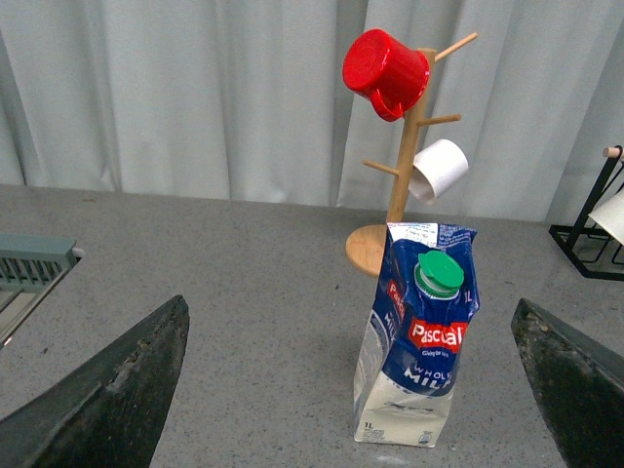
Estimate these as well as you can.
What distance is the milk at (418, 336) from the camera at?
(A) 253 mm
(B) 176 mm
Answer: (A) 253 mm
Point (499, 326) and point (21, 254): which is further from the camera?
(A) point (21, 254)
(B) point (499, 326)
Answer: (A) point (21, 254)
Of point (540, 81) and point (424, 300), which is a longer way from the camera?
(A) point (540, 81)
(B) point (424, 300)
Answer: (A) point (540, 81)
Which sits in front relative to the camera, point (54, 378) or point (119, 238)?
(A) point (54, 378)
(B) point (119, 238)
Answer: (A) point (54, 378)
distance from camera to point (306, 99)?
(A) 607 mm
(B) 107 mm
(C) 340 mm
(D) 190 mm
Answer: (A) 607 mm
